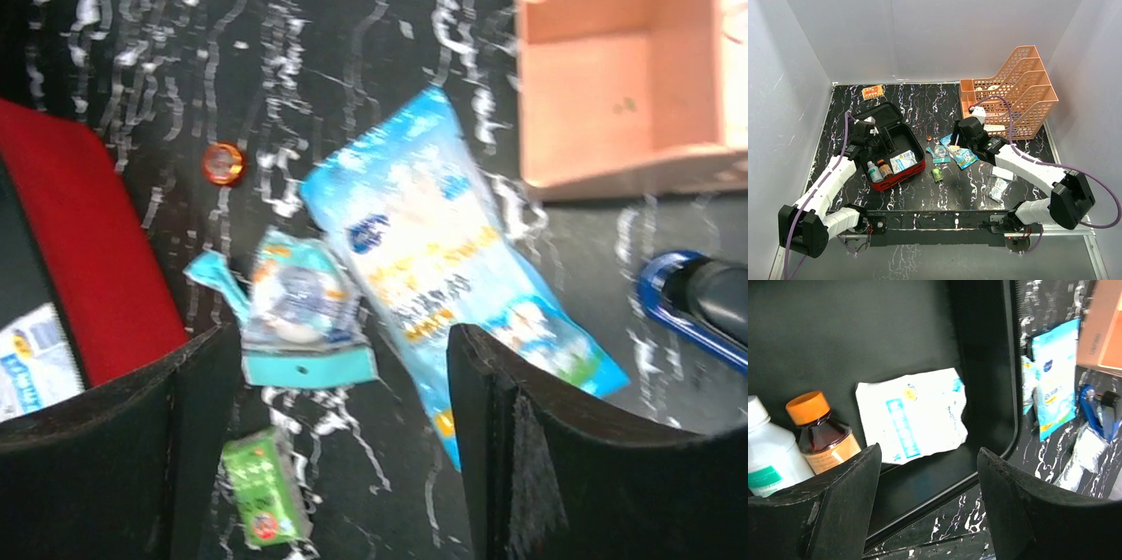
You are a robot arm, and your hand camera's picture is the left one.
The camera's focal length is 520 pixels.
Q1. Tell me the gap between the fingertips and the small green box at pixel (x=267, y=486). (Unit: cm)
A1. 17 centimeters

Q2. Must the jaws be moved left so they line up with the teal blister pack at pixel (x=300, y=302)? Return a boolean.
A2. True

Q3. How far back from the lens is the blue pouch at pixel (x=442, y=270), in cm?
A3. 26 centimeters

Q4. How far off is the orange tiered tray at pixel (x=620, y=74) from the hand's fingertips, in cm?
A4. 20 centimeters

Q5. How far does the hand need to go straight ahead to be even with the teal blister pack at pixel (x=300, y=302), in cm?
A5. 9 centimeters

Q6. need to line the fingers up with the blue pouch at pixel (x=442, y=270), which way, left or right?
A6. Right

